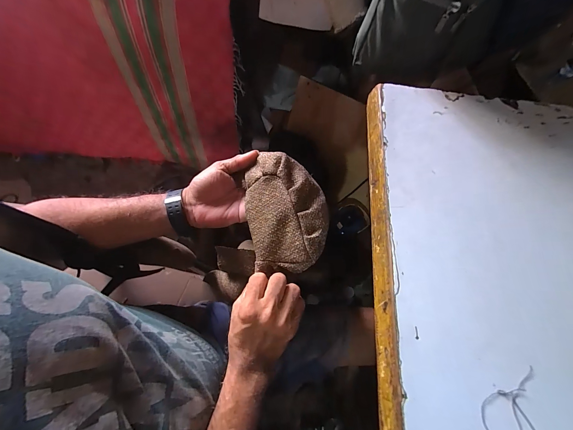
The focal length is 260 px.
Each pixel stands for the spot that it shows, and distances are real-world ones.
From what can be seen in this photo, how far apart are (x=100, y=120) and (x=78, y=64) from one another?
8.20 inches

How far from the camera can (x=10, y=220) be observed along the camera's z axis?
0.276m

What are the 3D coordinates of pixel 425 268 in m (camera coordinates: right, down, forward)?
(0.172, 0.066, 0.324)

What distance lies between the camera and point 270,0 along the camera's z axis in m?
0.527

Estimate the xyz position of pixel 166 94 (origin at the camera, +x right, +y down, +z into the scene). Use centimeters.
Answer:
(-37.3, -37.3, 80.9)

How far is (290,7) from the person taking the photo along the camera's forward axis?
530 mm

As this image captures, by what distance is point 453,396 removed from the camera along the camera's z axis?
274mm

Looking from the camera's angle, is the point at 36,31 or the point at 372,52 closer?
the point at 372,52

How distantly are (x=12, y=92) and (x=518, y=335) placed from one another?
138.2 cm

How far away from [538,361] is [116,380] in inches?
17.26

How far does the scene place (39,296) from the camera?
0.672 feet

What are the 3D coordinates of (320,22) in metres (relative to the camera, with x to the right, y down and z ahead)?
(0.071, -0.406, 0.556)

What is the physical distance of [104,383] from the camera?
22.2cm

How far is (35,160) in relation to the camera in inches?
45.15

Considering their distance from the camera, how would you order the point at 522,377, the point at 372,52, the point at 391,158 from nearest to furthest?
the point at 522,377
the point at 391,158
the point at 372,52

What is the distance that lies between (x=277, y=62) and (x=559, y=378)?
50.35 inches

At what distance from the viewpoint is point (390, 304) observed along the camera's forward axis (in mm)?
313

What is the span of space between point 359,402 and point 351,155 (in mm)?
831

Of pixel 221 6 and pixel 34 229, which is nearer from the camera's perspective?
pixel 34 229

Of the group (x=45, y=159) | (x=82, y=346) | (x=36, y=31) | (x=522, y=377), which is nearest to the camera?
(x=82, y=346)

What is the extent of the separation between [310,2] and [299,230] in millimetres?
468

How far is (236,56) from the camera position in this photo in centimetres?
72.2

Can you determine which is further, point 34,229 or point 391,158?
point 391,158
